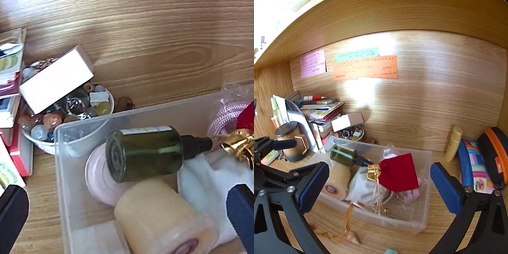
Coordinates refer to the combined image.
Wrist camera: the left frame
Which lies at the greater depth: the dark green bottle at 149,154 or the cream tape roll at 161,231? dark green bottle
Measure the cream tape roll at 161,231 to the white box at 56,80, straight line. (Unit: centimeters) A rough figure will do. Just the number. 17
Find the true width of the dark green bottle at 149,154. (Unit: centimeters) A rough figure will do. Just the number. 4
